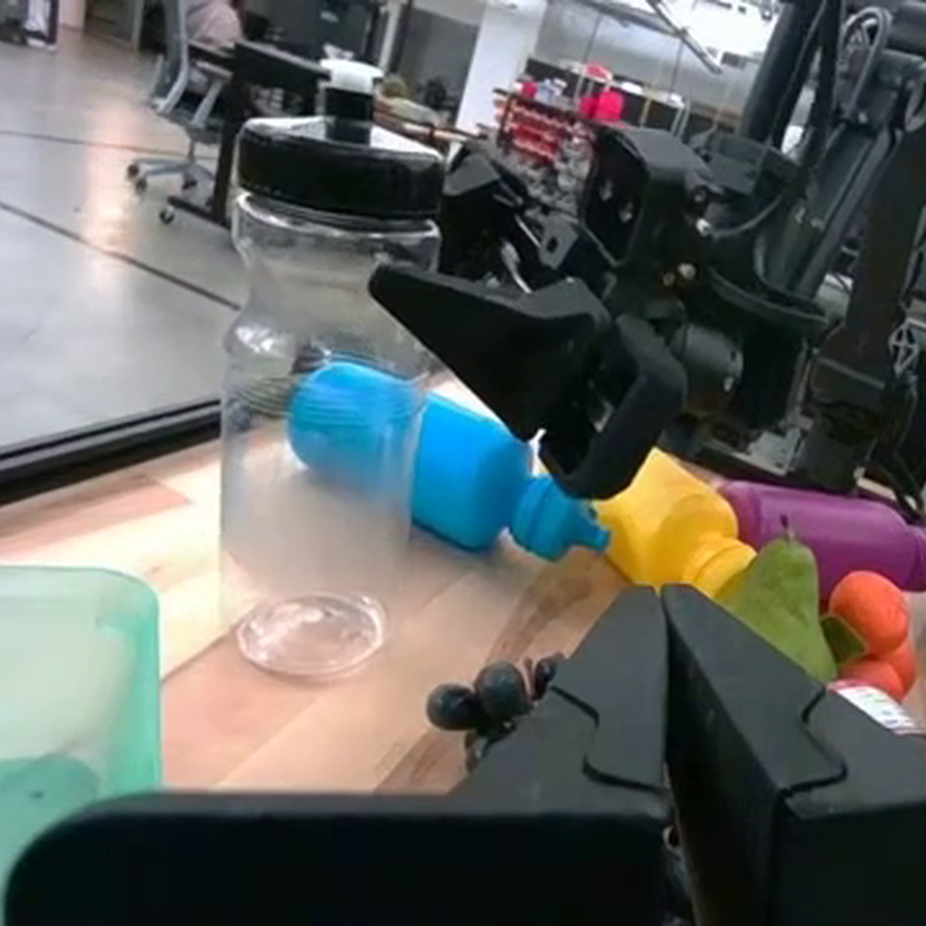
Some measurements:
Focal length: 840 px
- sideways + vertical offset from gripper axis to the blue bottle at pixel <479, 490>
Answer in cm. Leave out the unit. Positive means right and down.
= [-7.0, 11.3]
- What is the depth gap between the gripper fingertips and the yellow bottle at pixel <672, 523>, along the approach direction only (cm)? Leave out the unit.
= 33.4
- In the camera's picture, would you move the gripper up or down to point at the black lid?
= up
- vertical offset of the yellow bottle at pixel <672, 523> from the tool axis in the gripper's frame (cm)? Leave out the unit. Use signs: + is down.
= 13.3
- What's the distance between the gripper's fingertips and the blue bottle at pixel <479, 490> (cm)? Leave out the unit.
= 36.0
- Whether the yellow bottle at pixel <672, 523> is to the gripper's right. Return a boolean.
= True
